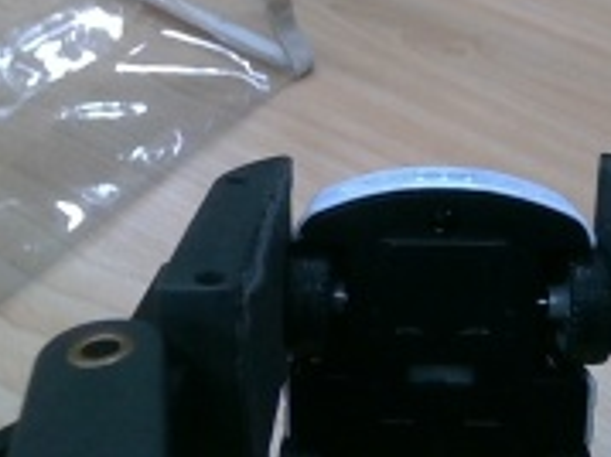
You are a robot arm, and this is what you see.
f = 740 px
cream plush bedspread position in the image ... cream plush bedspread not visible
the small toy car at (x=442, y=329) z-depth ... 92 mm
